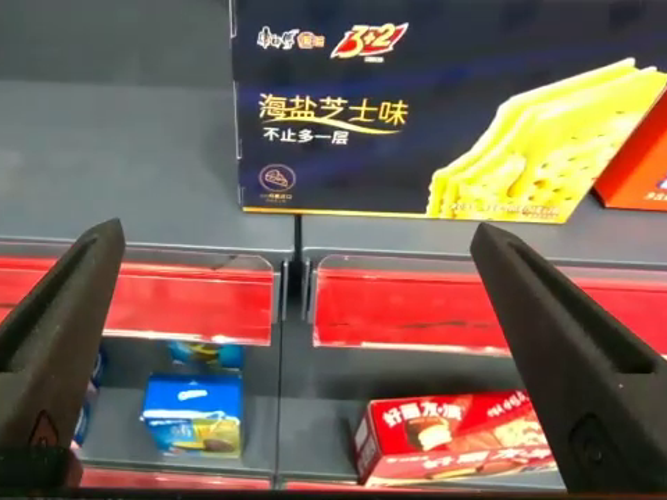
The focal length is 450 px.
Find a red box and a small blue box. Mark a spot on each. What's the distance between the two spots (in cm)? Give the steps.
Red box: at (432, 438), depth ≈ 43.9 cm
Small blue box: at (192, 411), depth ≈ 44.1 cm
Gap in the image plane ≈ 23.6 cm
Depth gap = 44.1 - 43.9 = 0.2 cm
Total distance = √(gap in the image plane² + depth gap²) = √(23.6² + 0.2²) = 23.6 cm
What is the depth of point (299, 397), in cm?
57.1
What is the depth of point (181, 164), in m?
0.250
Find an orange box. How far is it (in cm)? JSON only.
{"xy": [657, 178], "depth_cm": 20.9}
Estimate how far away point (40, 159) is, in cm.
25.2
